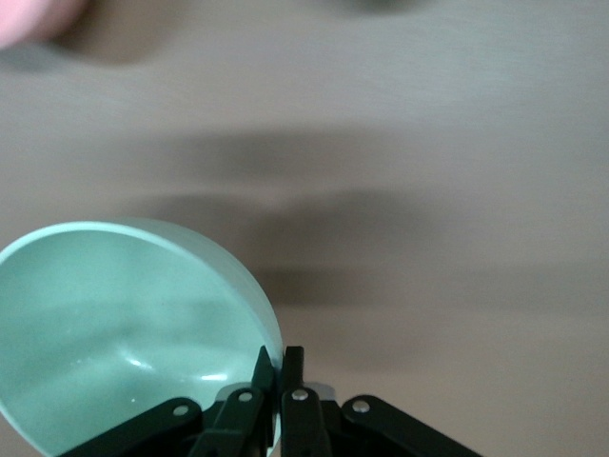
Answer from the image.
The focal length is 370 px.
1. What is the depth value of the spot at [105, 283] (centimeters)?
18.4 cm from the camera.
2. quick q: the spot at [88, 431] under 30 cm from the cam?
Yes.
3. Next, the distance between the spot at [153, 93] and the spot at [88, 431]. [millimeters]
The distance is about 193 mm.
